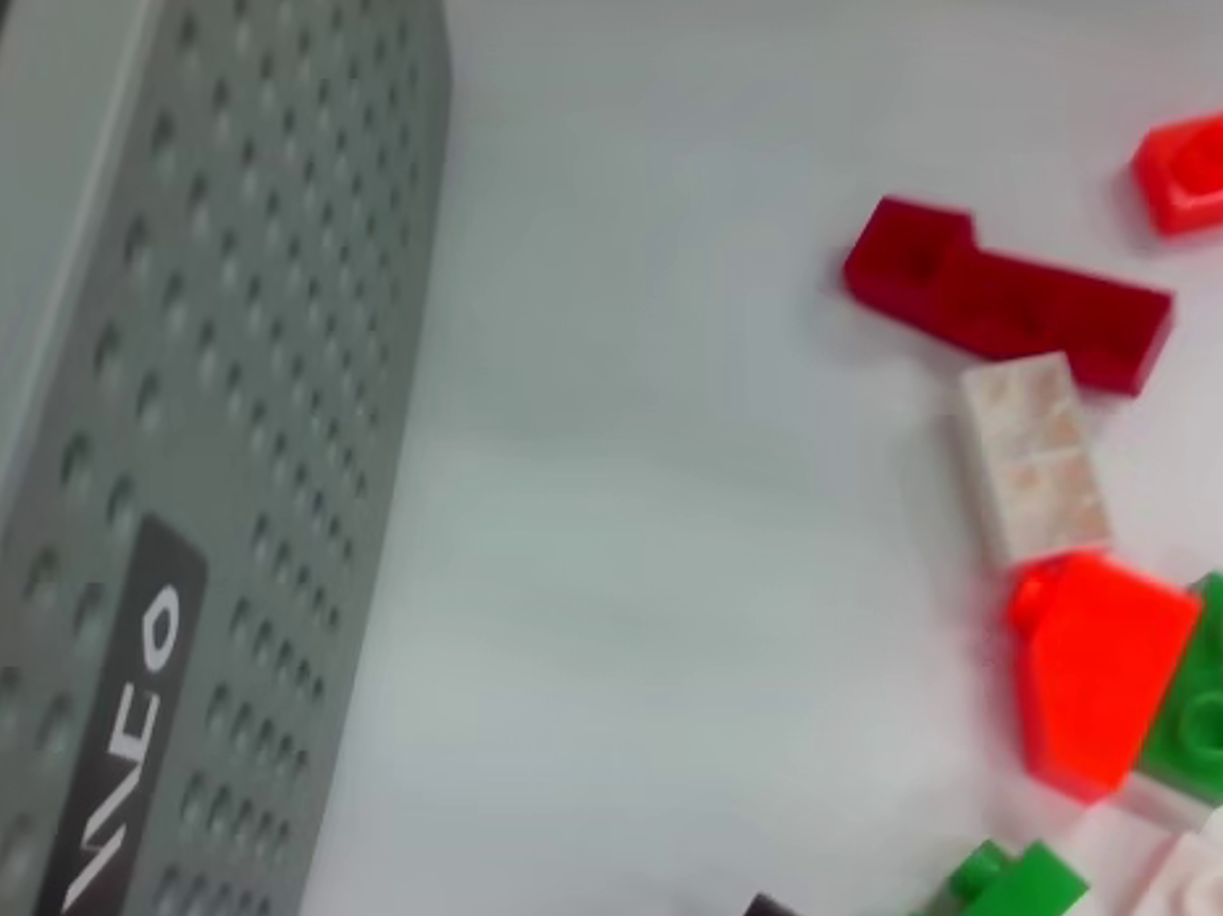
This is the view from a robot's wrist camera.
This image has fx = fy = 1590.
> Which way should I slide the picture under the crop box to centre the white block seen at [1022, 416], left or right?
Left
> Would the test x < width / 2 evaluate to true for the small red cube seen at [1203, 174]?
No
